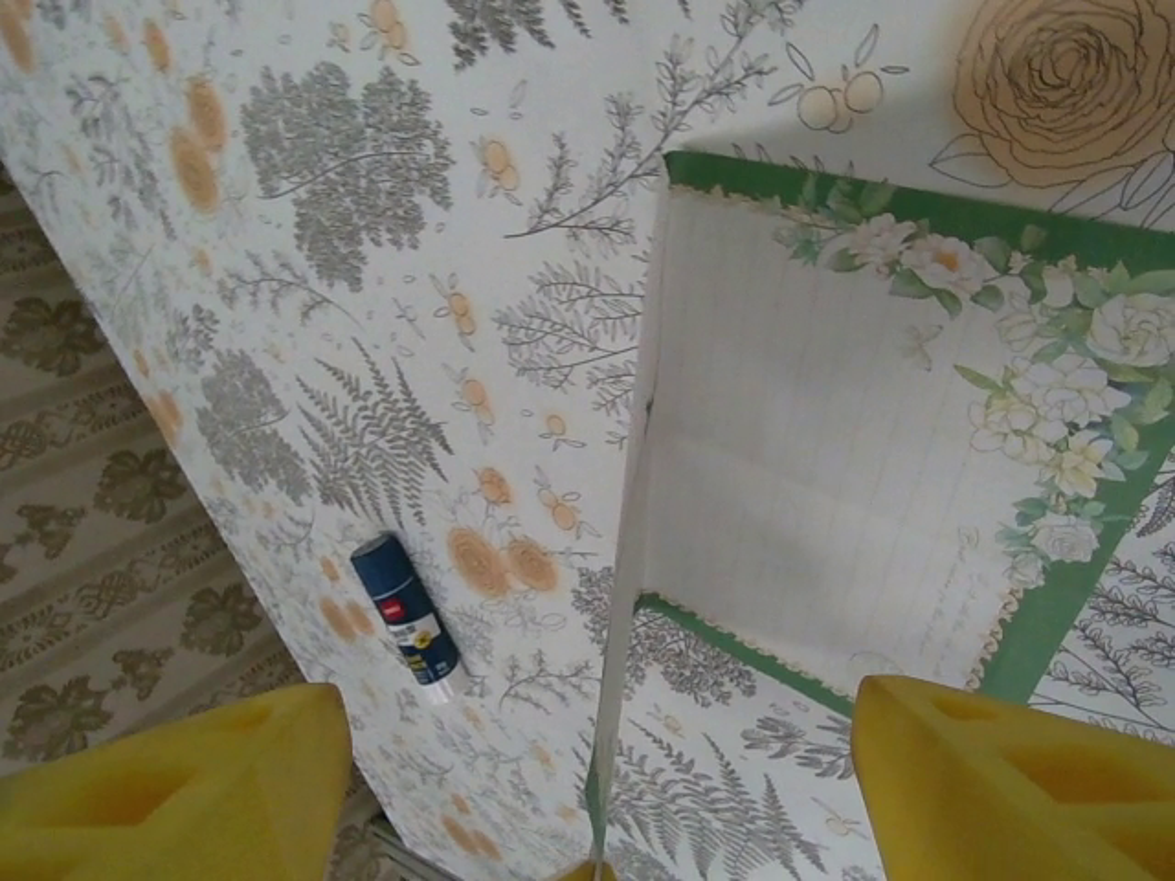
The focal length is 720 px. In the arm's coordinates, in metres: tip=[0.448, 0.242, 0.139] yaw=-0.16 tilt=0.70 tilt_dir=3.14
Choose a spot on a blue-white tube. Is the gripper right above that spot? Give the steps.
Blue-white tube: pixel (404, 615)
Going straight down, the gripper lands at: (918, 383)
Offset right in the picture ≈ -0.219 m
Offset up in the picture ≈ -0.197 m
Picture right, in the arm's axes = (cos(yaw), sin(yaw)) = (cos(-0.16), sin(-0.16)) = (0.987, -0.159)
Picture up, in the arm's axes = (-sin(yaw), cos(yaw)) = (0.159, 0.987)
Move = offset right · picture right + offset up · picture up = -0.219 · (0.987, -0.159) + (-0.197) · (0.159, 0.987) = (-0.247, -0.160) m
Goal = tip + move = (0.448, 0.242) + (-0.247, -0.160) = (0.201, 0.082) m
Length of the move = √((-0.247)² + (-0.160)²) = 0.294 m
Lined up (within 0.02 m)? 0.294 ≥ 0.02, so no
